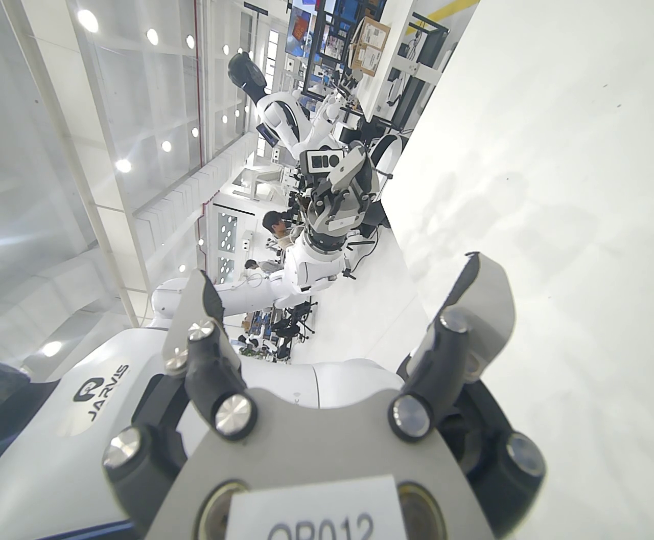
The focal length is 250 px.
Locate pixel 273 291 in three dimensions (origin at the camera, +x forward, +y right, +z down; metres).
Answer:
(0.639, -0.157, 0.094)

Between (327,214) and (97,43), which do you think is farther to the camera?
(97,43)

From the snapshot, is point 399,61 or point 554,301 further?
point 399,61

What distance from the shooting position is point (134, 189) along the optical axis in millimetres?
3840

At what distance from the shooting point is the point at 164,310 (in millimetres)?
486

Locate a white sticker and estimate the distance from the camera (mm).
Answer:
[319,512], 43 mm

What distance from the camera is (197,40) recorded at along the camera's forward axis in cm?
421.0

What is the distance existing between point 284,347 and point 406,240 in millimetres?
4440

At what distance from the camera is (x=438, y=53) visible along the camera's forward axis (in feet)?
6.141

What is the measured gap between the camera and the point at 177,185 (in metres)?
4.659

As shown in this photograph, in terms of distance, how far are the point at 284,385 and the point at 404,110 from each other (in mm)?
2551

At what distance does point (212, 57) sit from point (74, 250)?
4.269m

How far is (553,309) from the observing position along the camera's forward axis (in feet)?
0.631

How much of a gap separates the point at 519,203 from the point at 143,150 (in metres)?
5.179

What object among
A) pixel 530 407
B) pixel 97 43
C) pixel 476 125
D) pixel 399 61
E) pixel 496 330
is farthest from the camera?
pixel 97 43

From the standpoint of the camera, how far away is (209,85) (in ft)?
15.196

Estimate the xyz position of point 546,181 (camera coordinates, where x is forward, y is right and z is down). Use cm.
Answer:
(22.3, 20.8, -7.3)

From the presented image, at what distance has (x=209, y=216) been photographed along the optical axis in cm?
550.1
